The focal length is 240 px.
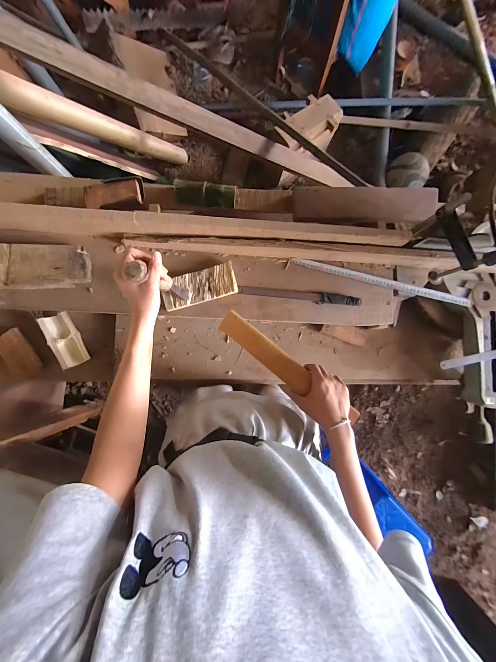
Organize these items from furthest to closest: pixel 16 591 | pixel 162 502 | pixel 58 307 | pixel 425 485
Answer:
pixel 425 485
pixel 58 307
pixel 162 502
pixel 16 591

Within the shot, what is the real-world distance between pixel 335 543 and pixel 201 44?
2482 millimetres

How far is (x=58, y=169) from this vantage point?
2.371 feet

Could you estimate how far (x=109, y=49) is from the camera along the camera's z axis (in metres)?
1.010

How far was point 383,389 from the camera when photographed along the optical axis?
1.298m

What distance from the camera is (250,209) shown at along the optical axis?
641 mm

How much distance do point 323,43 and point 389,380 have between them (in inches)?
69.63

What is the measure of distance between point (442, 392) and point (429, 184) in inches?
52.04

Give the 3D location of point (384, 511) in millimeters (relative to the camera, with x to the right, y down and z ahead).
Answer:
(472, 622, 830)

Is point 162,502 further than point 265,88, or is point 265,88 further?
point 265,88

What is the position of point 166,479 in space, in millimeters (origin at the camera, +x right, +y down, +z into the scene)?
(-95, 172, 280)

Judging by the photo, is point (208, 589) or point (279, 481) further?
point (279, 481)

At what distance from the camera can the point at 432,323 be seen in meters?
0.668

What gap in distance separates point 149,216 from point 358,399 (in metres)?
1.289

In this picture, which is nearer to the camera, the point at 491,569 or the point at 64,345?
the point at 64,345

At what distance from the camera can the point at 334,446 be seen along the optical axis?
0.378 meters

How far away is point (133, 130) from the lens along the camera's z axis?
3.411 ft

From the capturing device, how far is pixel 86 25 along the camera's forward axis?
122.4 cm

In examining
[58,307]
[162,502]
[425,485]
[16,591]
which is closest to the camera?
[16,591]

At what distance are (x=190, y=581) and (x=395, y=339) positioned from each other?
734 millimetres

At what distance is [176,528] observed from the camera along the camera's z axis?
7.83 inches

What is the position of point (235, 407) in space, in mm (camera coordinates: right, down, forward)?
(-22, 134, 419)

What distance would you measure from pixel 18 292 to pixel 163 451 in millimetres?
495
